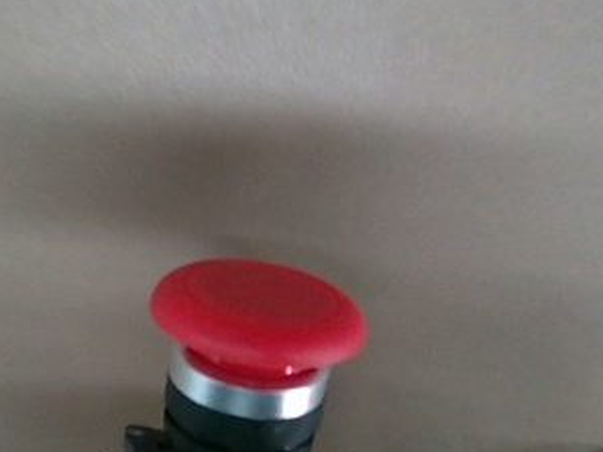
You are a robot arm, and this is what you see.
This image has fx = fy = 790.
Along the viewing direction, how far away is the red button at (257, 320)?

about 14.0 centimetres

What depth does the camera see pixel (463, 288) at?

about 22.5 centimetres

Camera-to-pixel (43, 21) range?

about 20.5 centimetres

Give me the range from the camera to pixel (540, 123).

about 21.7 centimetres

does the camera sit more than 30 centimetres from pixel (575, 204)
True or false?

false

How far from the camera would you say pixel (17, 253) is?

about 21.6 centimetres

depth from camera for pixel (296, 137)

about 21.4 centimetres

What's the z-distance of pixel (447, 302) from the camera?

about 22.5 centimetres

